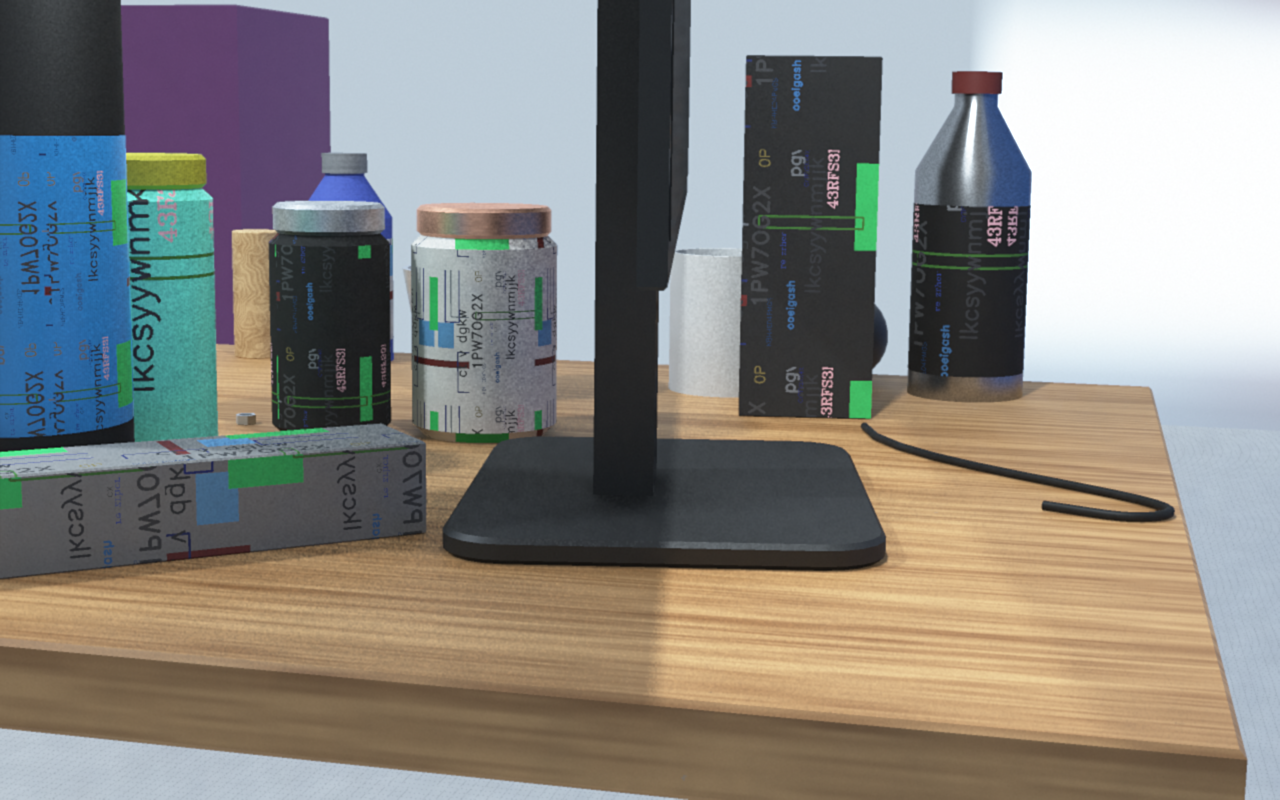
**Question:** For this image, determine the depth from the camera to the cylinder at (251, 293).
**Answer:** Somewhere near 1207 millimetres.

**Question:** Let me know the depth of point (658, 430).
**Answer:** Depth: 955 millimetres.

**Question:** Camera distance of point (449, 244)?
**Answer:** It's about 894 millimetres away.

